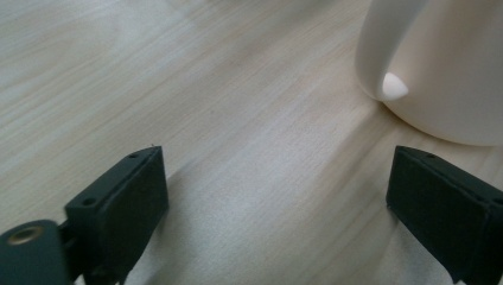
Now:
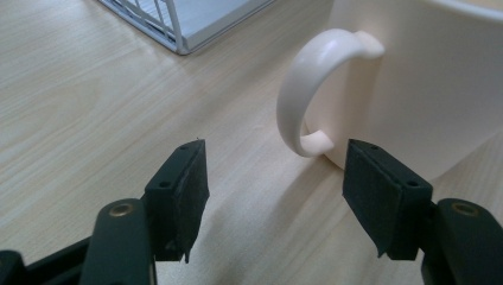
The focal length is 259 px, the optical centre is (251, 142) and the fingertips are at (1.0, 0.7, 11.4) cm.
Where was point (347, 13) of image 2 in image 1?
out of view
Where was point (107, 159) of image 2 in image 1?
[129, 101]
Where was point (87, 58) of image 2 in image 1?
out of view
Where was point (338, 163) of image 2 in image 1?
[405, 117]
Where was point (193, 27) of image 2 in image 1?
out of view
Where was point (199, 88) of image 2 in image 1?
[235, 29]
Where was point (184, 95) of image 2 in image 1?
[217, 35]
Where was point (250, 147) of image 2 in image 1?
[296, 96]
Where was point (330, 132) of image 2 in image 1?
[405, 76]
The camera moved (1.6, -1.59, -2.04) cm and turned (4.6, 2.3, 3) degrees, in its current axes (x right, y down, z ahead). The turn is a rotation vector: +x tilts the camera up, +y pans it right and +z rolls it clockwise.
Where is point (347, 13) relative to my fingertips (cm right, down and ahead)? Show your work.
In image 1: out of view, so can't triangulate
Estimated depth ~ 8.3 cm
Right of the camera = (x - centre x) * depth / focal length = (347 - 251) * 8.3 / 259 = 3.1 cm
Down from the camera = (y - centre y) * depth / focal length = (13 - 142) * 8.3 / 259 = -4.1 cm
Offset = (right, down, depth) - fingertips = (3.1, -4.1, 8.3) - (1.0, 0.7, 11.4) = (2.1, -4.8, -3.1) cm
Is that point where the fingertips would close? no
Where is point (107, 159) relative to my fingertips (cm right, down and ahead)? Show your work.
In image 1: (129, 101)
Lens distortion: small
With the camera's turn undone = (129, 101) rotated by (-4.6, -2.3, -3) degrees = (116, 128)
Disparity in y = 128 - 159 = -31 px
Pixels from centre = 128 - 142 = -14 px
Depth = (focal length * move down - pixels from centre * move ahead) / disparity = (259 * (-1.59) - (-14) * (-2.04)) / (-31) = (-411.81 - 28.56) / (-31) = -440.37 / (-31) = 14.2 cm
Right of the camera = (x - centre x) * depth / focal length = (107 - 251) * 14.2 / 259 = -7.9 cm
Down from the camera = (y - centre y) * depth / focal length = (159 - 142) * 14.2 / 259 = 0.9 cm
Offset = (right, down, depth) - fingertips = (-7.9, 0.9, 14.2) - (1.0, 0.7, 11.4) = (-8.9, 0.2, 2.8) cm
Is that point where the fingertips would close? no
